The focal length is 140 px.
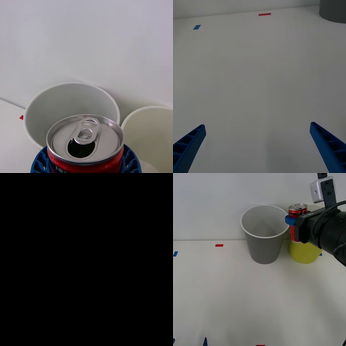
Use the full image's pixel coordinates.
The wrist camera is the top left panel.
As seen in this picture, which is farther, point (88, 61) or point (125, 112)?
point (125, 112)

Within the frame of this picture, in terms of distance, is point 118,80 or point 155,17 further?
point 118,80

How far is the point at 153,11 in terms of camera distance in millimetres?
250

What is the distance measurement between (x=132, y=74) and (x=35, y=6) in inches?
10.64

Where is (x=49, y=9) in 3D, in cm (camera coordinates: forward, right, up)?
(32.5, -8.2, 16.9)

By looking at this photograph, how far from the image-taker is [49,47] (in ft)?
1.230

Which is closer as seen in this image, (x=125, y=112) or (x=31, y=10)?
(x=31, y=10)

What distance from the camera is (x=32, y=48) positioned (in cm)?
39.7

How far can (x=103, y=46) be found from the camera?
12.63 inches

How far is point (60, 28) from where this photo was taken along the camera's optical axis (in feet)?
1.111

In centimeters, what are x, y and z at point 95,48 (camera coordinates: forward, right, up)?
(33.1, 2.1, 8.6)

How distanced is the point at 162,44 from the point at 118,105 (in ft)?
0.607

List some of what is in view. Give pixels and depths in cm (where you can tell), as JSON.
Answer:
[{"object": "can", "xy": [86, 154]}, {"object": "gray bin", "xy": [61, 107], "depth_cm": 40.3}]

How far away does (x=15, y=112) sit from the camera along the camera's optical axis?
23.02 inches

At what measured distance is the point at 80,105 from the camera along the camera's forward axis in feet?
1.342

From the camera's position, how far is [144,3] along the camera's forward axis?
0.251m

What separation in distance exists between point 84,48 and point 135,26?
0.119 metres

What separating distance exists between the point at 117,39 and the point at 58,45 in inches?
5.84
